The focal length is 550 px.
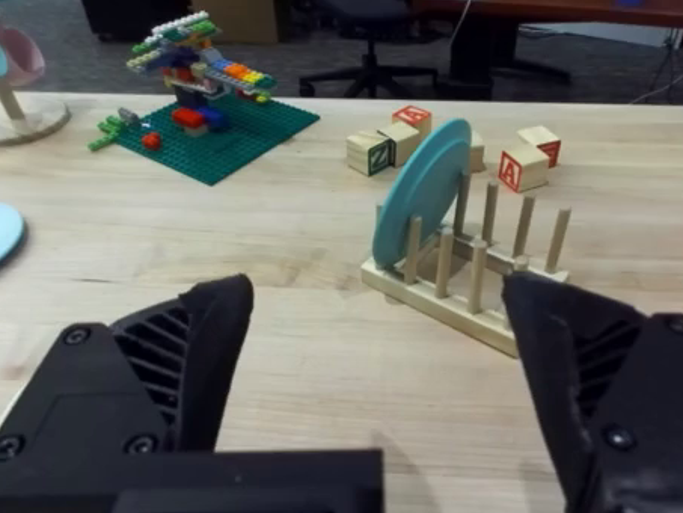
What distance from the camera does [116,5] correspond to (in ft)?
9.870

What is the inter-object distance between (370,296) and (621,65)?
2.797 m

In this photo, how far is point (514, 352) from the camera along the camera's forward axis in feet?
1.131

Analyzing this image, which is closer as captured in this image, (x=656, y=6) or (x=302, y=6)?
(x=656, y=6)

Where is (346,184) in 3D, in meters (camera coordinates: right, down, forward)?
(0.004, -0.066, 0.505)

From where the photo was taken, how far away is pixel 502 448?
30.3cm

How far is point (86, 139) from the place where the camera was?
59.0cm

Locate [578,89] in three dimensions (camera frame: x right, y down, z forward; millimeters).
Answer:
(1080, -762, 2445)

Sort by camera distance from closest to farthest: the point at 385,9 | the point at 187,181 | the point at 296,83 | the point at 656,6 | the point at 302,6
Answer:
the point at 187,181
the point at 656,6
the point at 385,9
the point at 296,83
the point at 302,6

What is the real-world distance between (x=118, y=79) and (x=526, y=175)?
2.641m

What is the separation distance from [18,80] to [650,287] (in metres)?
0.640

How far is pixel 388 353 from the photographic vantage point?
35.8 cm

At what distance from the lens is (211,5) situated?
3.040 metres

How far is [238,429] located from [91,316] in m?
0.149

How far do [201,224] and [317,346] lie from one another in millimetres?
171

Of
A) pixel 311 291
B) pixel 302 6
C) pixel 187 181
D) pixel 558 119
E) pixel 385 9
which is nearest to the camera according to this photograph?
pixel 311 291

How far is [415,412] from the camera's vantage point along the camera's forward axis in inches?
12.75

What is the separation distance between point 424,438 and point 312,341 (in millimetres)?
99

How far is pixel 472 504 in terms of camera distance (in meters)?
0.282

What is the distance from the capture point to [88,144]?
0.578 meters

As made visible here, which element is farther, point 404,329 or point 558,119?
point 558,119

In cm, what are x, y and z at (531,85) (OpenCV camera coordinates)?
(87.7, -79.2, 248.6)

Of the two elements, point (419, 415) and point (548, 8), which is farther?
point (548, 8)
